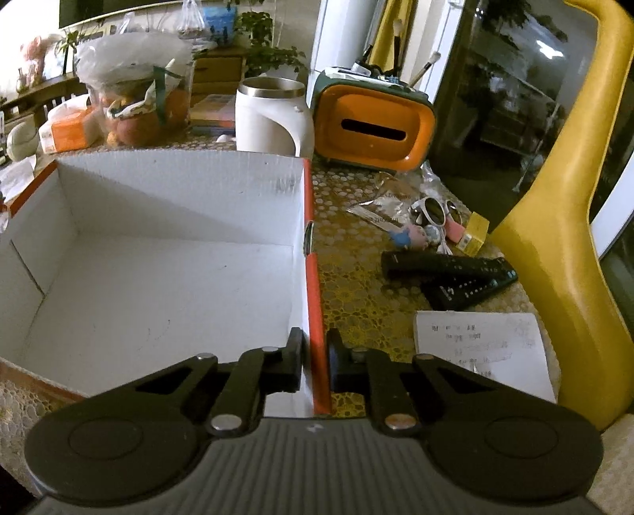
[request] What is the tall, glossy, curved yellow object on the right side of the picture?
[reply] It looks like part of a yellow chair.
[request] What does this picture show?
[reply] A black two-fingered gripper is gripping the edge of a box on a cluttered table, with a mug, remotes, scissors and paper nearby.
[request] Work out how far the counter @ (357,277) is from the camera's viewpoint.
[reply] 306 millimeters.
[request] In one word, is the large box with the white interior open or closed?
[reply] Open
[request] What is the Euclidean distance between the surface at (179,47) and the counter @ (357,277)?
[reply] 474 millimeters.
